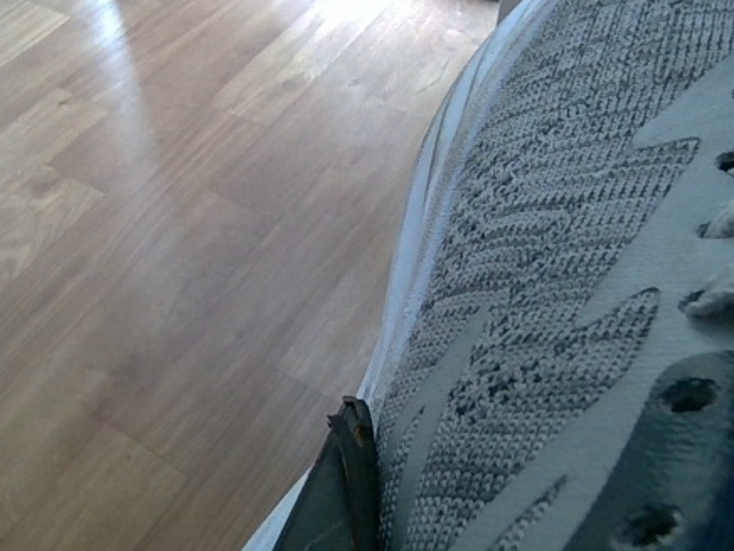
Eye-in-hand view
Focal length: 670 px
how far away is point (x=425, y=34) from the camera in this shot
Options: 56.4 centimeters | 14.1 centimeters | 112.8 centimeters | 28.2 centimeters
112.8 centimeters
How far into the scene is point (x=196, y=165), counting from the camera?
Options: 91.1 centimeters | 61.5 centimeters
91.1 centimeters
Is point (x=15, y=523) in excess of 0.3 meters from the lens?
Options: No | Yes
Yes
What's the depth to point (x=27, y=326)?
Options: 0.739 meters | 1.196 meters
0.739 meters
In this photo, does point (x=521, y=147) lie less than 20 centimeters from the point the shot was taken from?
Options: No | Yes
Yes
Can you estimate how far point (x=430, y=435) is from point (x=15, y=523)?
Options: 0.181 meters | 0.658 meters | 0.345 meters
0.658 meters
